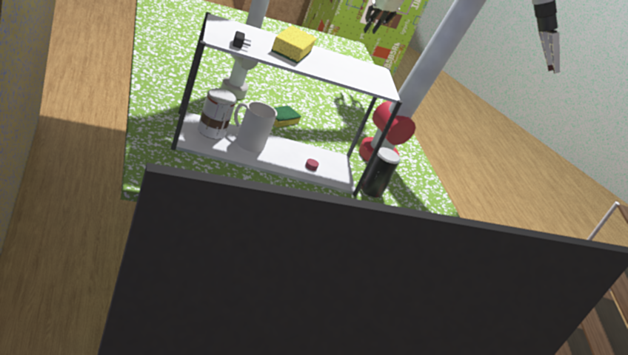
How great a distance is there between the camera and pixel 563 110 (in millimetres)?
4150

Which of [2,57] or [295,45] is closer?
[2,57]

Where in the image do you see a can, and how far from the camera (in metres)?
(381, 173), 1.636 metres

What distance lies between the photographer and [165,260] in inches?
39.56

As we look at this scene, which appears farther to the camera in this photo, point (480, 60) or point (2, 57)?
point (480, 60)

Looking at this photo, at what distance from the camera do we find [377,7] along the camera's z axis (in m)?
1.952

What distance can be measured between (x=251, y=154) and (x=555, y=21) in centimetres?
97.7

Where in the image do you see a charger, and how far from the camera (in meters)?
[240,40], 1.419 meters

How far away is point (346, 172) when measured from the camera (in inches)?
67.81

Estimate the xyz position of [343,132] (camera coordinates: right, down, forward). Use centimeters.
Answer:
(8.9, -13.3, 192.2)

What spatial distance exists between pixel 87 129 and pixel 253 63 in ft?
3.691

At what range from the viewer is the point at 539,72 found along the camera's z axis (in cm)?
422.8

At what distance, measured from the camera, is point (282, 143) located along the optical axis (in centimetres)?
172.6

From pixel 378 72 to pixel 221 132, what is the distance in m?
0.420

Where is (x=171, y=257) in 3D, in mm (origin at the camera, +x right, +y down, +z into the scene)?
(-222, 125, 1003)

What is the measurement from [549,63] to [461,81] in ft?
8.990

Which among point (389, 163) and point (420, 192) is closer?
point (389, 163)

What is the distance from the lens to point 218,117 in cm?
158.5

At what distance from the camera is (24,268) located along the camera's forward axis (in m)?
1.952
